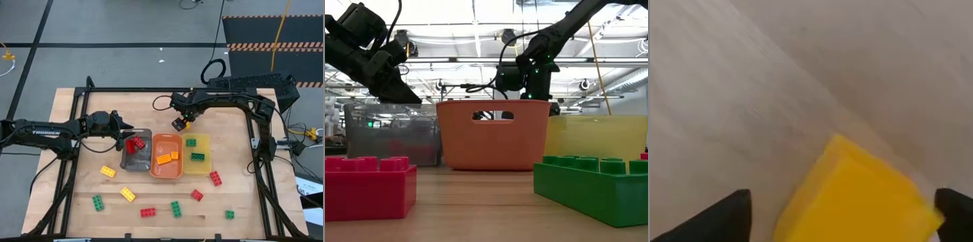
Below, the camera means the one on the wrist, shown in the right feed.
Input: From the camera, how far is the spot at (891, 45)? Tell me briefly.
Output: The spot at (891, 45) has a depth from the camera of 4.3 inches.
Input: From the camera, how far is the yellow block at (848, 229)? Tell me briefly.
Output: The yellow block at (848, 229) has a depth from the camera of 3.4 inches.
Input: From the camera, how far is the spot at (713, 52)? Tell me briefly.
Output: The spot at (713, 52) has a depth from the camera of 4.3 inches.
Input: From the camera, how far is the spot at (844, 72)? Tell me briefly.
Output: The spot at (844, 72) has a depth from the camera of 4.3 inches.
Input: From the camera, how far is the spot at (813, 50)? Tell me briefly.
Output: The spot at (813, 50) has a depth from the camera of 4.3 inches.
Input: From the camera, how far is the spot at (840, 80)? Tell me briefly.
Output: The spot at (840, 80) has a depth from the camera of 4.3 inches.
